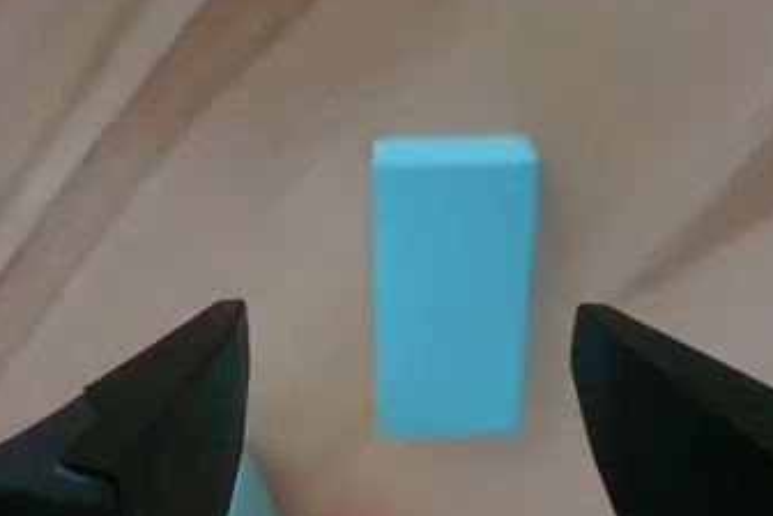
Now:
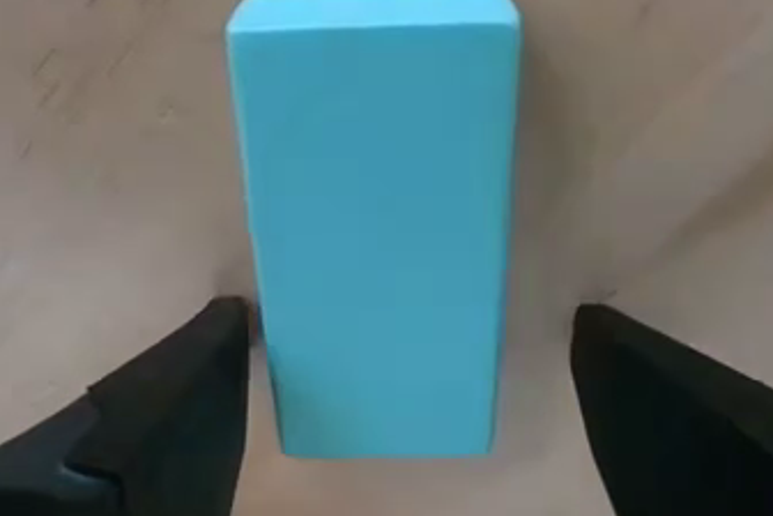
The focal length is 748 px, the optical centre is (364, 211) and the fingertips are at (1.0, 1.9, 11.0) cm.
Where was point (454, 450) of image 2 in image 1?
[490, 428]
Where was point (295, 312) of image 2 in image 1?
[395, 333]
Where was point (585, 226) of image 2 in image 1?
[582, 272]
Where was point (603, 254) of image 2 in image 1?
[594, 289]
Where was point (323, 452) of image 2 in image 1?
[401, 431]
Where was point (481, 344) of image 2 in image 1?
[510, 355]
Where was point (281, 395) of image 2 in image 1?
[379, 391]
